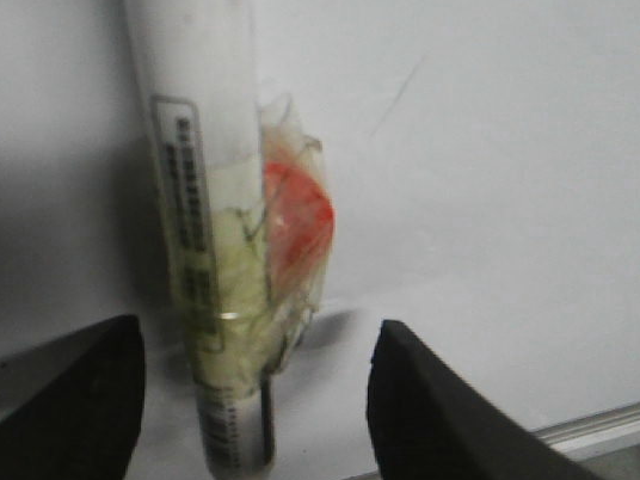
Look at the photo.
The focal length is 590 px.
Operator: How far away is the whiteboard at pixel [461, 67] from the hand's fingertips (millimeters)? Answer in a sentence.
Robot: From the fingertips, the distance to the whiteboard at pixel [461, 67] comes to 67 millimeters.
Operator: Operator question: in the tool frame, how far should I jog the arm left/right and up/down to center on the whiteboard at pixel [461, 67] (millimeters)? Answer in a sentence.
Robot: The alignment correction needed for the whiteboard at pixel [461, 67] in the tool frame is 37 millimeters right and 55 millimeters up.
